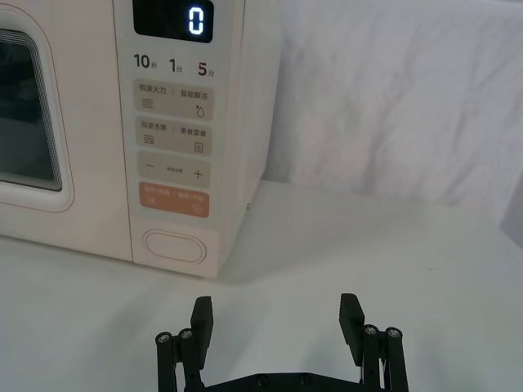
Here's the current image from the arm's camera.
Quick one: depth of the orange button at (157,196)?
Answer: Looks like 25.9 cm.
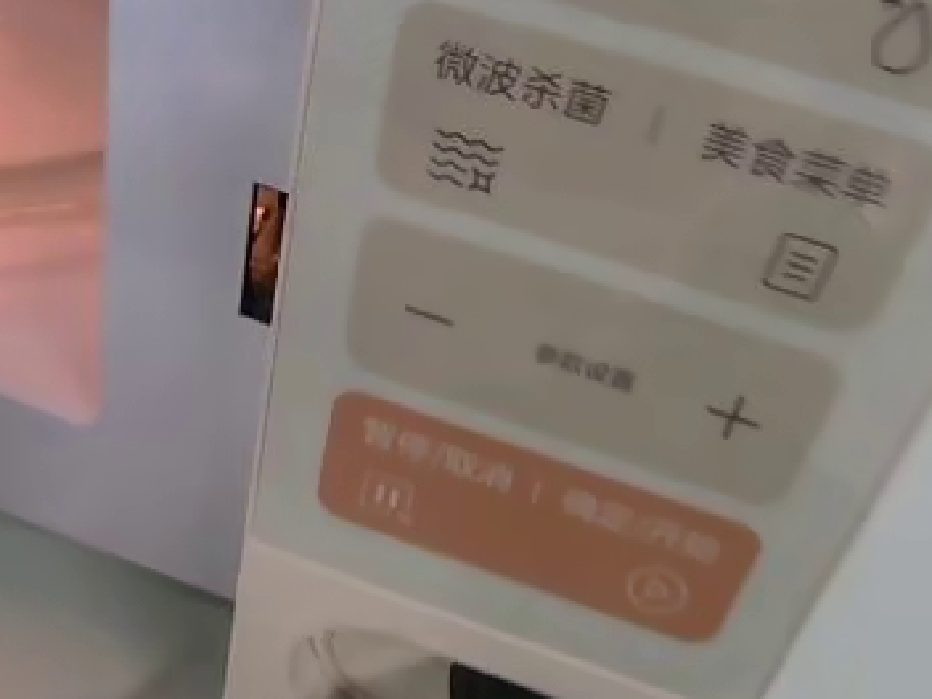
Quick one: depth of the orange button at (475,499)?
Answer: Looks like 14.1 cm.
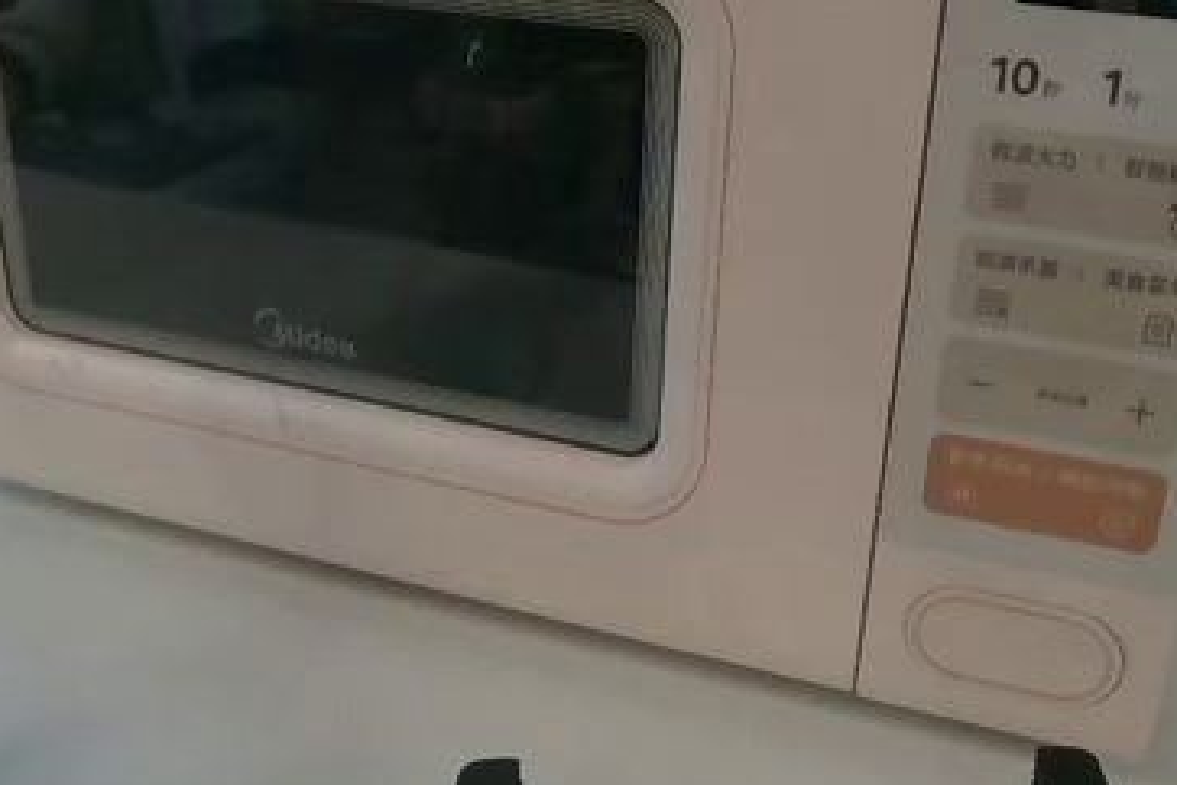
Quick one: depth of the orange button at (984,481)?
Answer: Looks like 32.6 cm.
